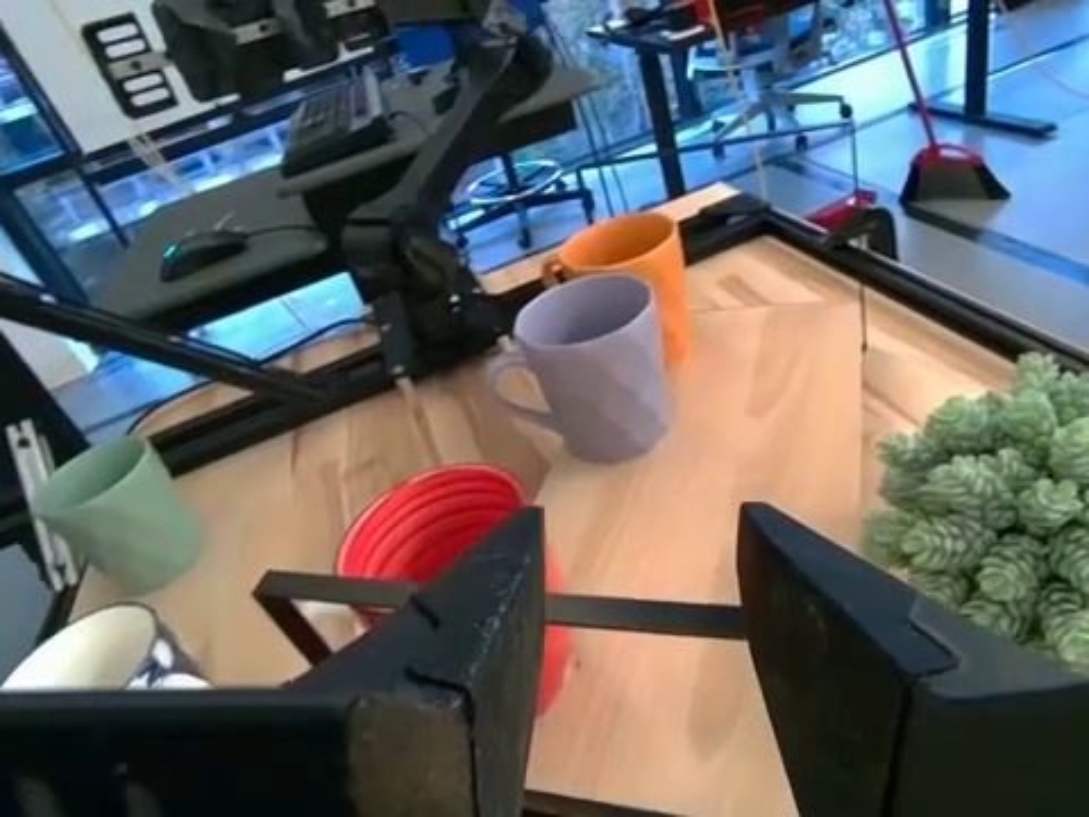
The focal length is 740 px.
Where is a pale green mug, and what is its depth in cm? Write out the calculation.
Position in the image: (112, 507)
Endpoints: (74, 461), (184, 571)
Span in pixels = sqrt((184 - 74)^2 + (571 - 461)^2) = 156 px
Actual span: about 12.1 cm
Distance from the camera = focal length * actual span / span in pixels = 740 * 12.1 / 156 = 57.4 cm
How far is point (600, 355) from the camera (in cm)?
42.0
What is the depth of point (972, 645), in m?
0.065
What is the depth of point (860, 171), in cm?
288.0
